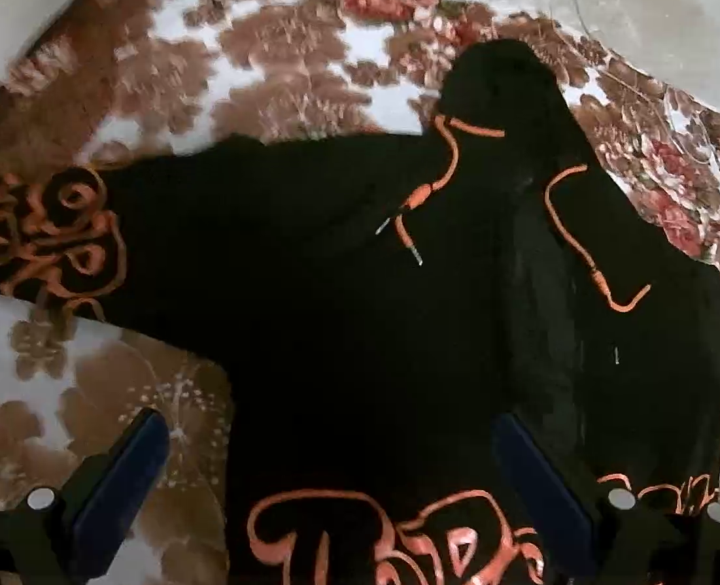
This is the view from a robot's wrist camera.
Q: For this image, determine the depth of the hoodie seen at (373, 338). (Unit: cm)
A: Roughly 34.2 centimeters.
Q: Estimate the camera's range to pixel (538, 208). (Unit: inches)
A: Roughly 18.0 inches.
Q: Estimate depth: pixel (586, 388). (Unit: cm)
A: Roughly 36.0 centimeters.
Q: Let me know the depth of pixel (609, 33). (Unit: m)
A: Roughly 0.630 meters.
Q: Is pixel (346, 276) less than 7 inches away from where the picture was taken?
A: Nope.
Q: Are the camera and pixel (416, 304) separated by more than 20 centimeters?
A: Yep.
